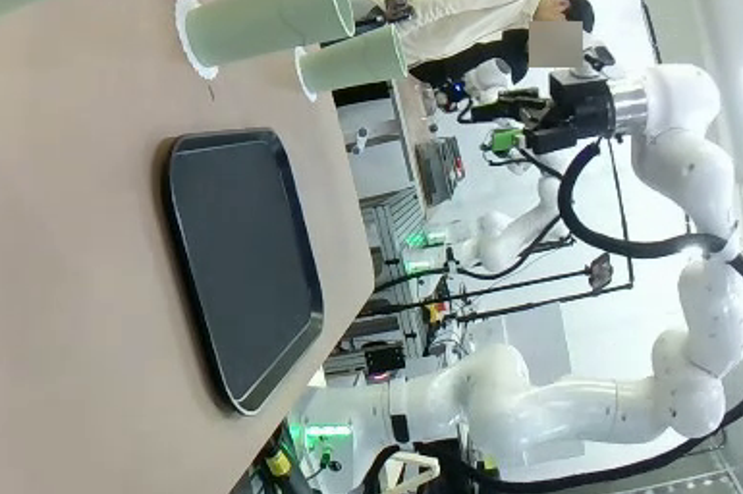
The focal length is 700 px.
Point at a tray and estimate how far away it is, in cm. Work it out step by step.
Position in the image: (232, 195)
Opposite edges: (215, 134), (277, 385)
Size in the image = sqrt((277 - 215)^2 + (385 - 134)^2) = 259 px
Physical size ≈ 26.4 cm
Depth = focal length * physical size / size in the image = 700 * 26.4 / 259 = 71.4 cm
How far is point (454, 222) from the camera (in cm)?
331.8
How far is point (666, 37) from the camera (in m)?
3.630
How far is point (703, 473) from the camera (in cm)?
432.8
